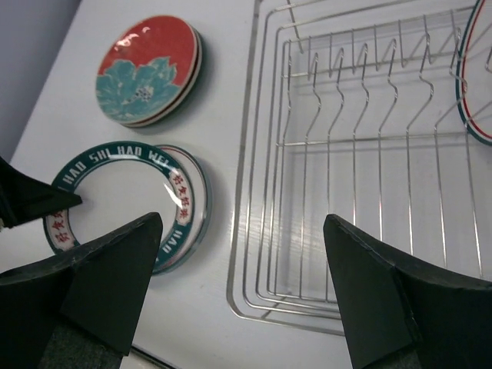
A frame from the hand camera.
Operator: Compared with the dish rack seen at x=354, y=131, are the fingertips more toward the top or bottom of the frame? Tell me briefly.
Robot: The fingertips are closer to the bottom edge than the dish rack seen at x=354, y=131.
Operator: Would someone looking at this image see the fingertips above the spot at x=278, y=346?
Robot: Yes.
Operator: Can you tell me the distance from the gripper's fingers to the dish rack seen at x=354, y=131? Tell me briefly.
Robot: Around 29.7 centimeters, I'd say.
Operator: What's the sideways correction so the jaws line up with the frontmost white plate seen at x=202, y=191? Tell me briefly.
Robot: Close to 6.6 centimeters left.
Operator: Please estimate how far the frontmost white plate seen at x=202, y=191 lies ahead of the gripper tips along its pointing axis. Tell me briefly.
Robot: Approx. 18.0 centimeters.
